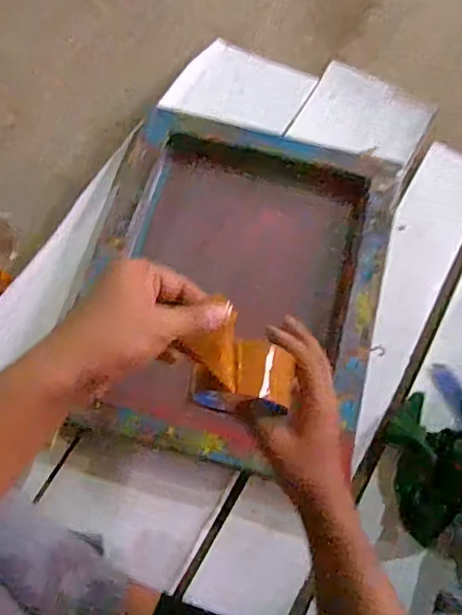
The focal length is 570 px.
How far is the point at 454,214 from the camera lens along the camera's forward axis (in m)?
0.835

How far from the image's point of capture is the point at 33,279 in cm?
73.3

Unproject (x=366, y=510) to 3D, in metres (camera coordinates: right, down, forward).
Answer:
(0.160, 0.240, 0.674)

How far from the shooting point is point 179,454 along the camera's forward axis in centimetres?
66.5

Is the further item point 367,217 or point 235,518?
point 367,217

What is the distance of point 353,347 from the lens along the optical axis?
2.327ft

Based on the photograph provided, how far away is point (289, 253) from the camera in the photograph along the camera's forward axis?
774 mm

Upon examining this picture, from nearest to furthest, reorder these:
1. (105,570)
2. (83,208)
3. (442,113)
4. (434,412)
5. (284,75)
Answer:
(105,570)
(434,412)
(83,208)
(284,75)
(442,113)

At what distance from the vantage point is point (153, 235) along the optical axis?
2.526 feet

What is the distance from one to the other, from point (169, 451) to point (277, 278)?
0.868 feet

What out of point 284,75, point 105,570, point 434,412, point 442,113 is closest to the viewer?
point 105,570

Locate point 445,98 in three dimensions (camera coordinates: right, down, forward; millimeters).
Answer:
(403, -393, 1123)

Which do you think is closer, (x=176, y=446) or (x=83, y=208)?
(x=176, y=446)

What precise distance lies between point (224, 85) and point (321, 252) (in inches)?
12.27

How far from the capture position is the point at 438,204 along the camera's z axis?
842 mm

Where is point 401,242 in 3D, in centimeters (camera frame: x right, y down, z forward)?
(23.6, -8.9, 81.1)

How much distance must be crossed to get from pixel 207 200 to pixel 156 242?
9.7cm

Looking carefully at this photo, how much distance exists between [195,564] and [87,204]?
485 millimetres

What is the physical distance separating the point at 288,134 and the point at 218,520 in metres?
0.553

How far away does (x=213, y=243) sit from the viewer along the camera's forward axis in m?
0.774

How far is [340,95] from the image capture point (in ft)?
2.894

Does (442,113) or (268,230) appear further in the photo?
(442,113)

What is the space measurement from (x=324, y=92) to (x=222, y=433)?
0.541m
